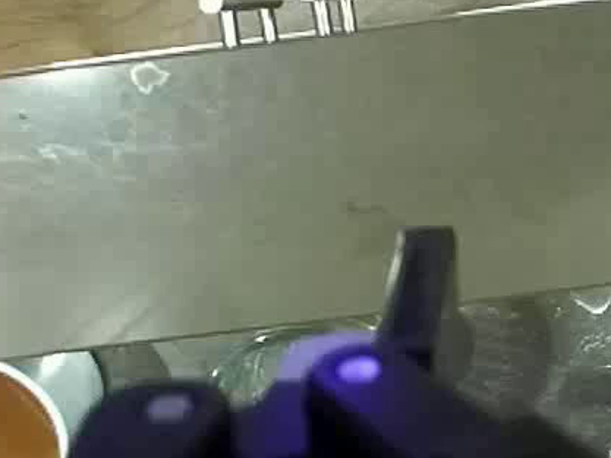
Query: From where this photo was taken, how far away is the grey-brown counter at (561, 152)? Reply in plain English.
Result: Roughly 0.341 meters from the viewpoint.
Query: I need the actual distance from the grey-brown counter at (561, 152) to point (15, 129), not the on-screen one. Reply in plain English.
Result: Somewhere around 0.176 meters.
Query: Give the depth of point (375, 202) relative to the camera. Reply in plain English.
Result: Roughly 0.358 meters.
Query: I'd like the distance from the camera to point (270, 275). Reply in plain English.
Result: It's 0.370 meters away.
